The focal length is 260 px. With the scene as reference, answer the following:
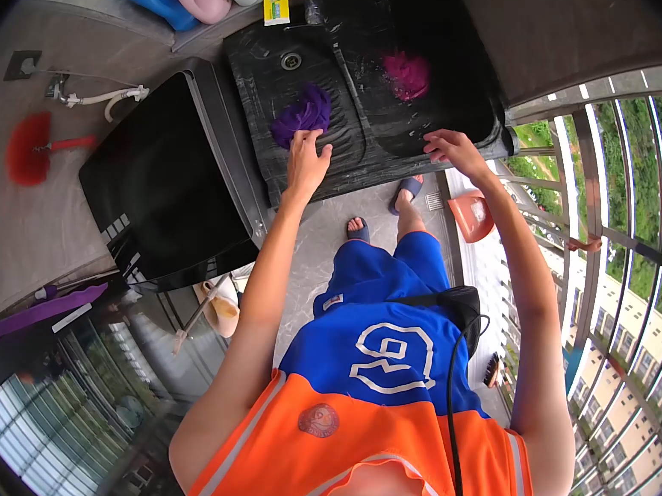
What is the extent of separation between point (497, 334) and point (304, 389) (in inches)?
66.67

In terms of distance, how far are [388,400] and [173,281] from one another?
1033 mm

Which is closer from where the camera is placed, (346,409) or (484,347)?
(346,409)

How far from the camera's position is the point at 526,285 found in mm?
300

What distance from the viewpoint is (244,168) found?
1.910 feet

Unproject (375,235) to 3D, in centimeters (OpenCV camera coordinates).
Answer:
(24.8, -7.2, 144.5)

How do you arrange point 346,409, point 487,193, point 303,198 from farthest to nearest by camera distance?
1. point 303,198
2. point 487,193
3. point 346,409

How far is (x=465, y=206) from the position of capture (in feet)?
4.025

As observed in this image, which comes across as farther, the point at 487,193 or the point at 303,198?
the point at 303,198

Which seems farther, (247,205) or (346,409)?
(247,205)

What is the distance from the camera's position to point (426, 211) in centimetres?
137.9

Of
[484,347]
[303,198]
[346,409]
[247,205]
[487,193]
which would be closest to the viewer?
[346,409]

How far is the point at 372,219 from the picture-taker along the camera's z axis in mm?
1443

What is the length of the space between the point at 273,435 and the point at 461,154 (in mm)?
444

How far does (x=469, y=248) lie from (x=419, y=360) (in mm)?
1162

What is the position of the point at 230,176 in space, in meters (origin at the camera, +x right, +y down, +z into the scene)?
(-0.221, -0.158, 0.539)

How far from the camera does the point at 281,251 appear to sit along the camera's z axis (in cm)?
42.0

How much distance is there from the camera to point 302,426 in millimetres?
194

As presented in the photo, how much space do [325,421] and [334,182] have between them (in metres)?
0.533

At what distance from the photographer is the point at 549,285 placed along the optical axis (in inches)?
11.16

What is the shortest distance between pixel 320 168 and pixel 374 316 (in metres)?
0.275

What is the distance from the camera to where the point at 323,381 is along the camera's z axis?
27.0cm

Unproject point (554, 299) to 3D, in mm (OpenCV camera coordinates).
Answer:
(331, 74, 278)
